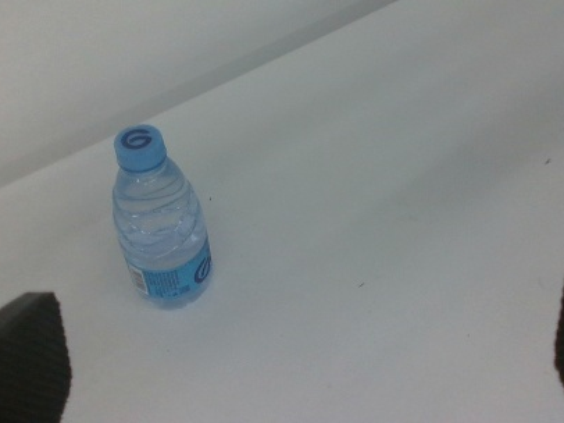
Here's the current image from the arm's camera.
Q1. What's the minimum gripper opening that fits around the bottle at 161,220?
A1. 61 mm

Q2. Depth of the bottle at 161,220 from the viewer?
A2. 428 mm

